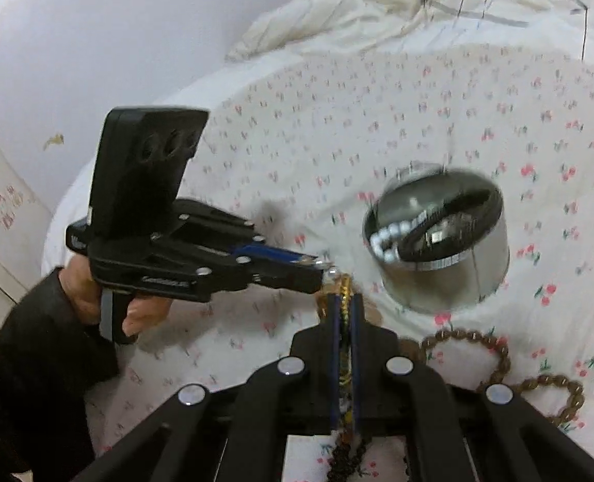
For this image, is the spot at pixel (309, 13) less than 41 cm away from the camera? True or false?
false
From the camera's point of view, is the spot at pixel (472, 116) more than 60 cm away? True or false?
false
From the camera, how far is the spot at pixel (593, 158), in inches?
6.5 in or so.
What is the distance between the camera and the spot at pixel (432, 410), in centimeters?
Somewhere near 6.1 cm.
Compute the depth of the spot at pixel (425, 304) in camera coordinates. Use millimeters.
Estimated at 187 mm.
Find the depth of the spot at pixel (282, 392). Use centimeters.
7.4 cm.
